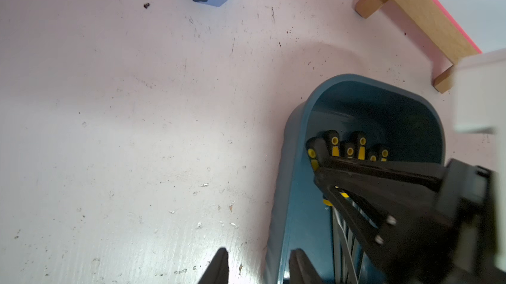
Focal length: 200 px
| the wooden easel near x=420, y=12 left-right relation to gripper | right |
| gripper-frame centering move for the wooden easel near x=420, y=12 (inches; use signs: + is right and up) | (6.5, 4.4) |
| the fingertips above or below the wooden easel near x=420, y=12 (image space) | below |
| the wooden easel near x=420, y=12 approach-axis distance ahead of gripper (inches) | 7.0 |
